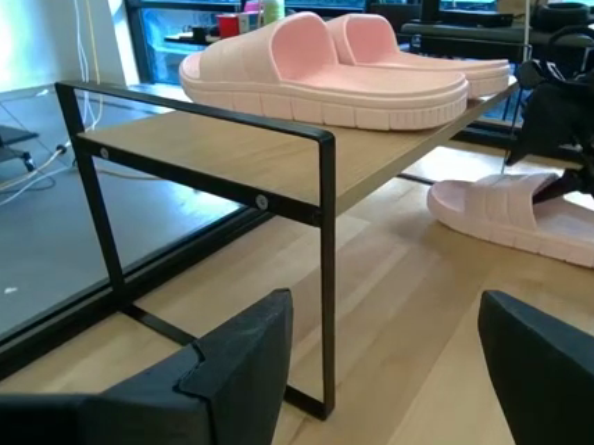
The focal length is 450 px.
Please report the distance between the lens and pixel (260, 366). 0.078 metres.
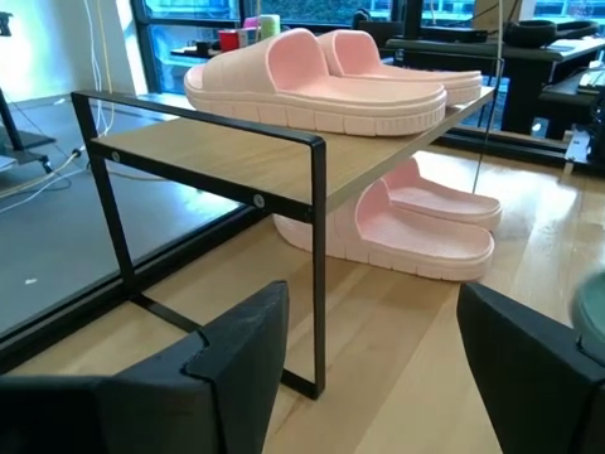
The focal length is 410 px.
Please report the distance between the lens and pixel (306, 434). 0.248 metres.
